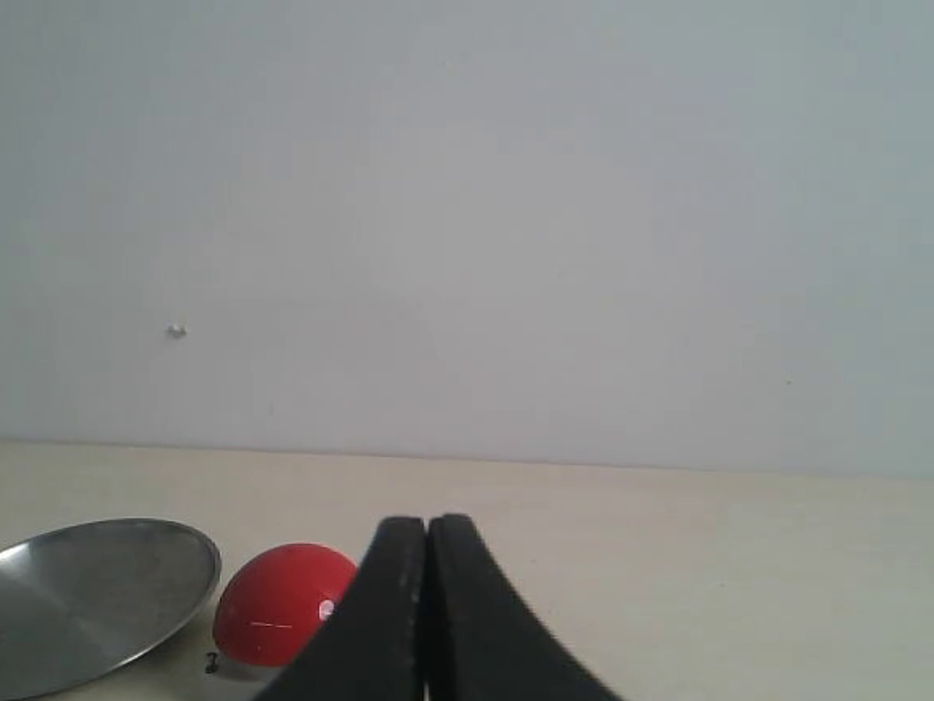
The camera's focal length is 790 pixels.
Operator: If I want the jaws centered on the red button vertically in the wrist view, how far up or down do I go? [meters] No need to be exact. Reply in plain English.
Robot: The red button is 0.21 meters down.
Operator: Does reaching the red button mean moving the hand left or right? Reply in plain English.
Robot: For the red button, it's left.
